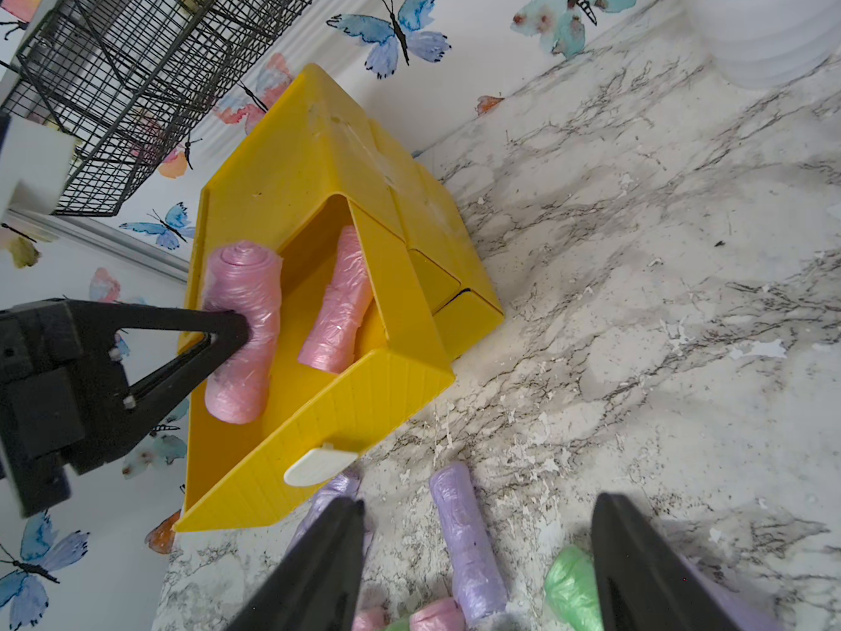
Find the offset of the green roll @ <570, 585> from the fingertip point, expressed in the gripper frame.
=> 6.8 cm to the right, 20.8 cm down, 10.7 cm forward.
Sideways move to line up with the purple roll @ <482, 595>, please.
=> 1.0 cm to the right.
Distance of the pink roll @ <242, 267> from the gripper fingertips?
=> 18.8 cm.
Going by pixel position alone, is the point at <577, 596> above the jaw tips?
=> No.
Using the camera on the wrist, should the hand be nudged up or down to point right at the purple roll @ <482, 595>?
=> Down.
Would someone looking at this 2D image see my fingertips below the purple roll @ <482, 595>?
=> No.
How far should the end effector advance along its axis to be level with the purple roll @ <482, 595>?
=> 12.3 cm.
